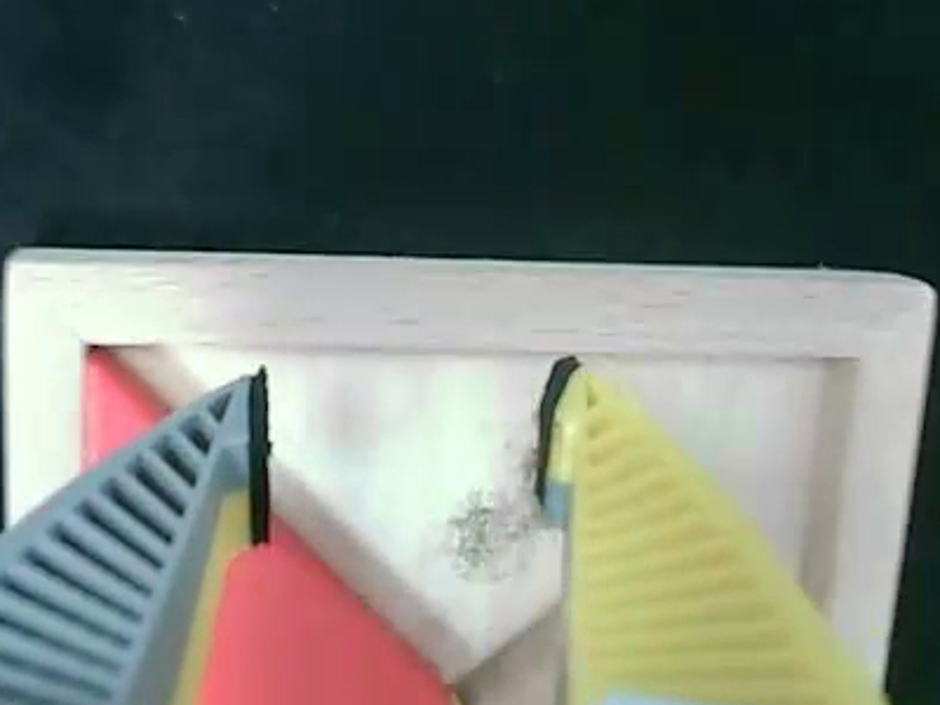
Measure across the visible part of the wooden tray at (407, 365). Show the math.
Real size ≈ 5.7 cm
Edges: (458, 678), (470, 262)
Size in pixels = sqrt((470 - 458)^2 + (678 - 262)^2) = 416 px
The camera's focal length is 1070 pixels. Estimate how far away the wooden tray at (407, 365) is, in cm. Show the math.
Distance = focal length * real size / size in pixels = 1070 * 5.7 / 416 = 14.7 cm
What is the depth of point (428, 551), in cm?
14.0
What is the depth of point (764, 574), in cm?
9.3
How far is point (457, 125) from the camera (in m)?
0.131
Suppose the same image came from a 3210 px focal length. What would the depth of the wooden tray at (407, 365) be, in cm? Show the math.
Distance = focal length * real size / size in pixels = 3210 * 5.7 / 416 = 44.0 cm
